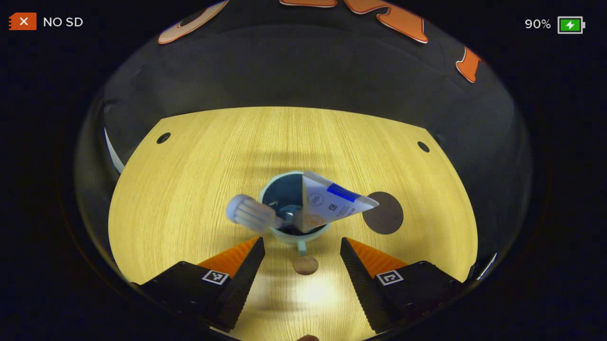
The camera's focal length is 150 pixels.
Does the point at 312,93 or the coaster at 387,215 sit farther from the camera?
point at 312,93
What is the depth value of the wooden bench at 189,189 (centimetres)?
25
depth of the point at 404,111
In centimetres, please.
42
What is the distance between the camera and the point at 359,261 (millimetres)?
93
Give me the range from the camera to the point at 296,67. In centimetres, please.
29
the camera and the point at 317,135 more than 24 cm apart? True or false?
true
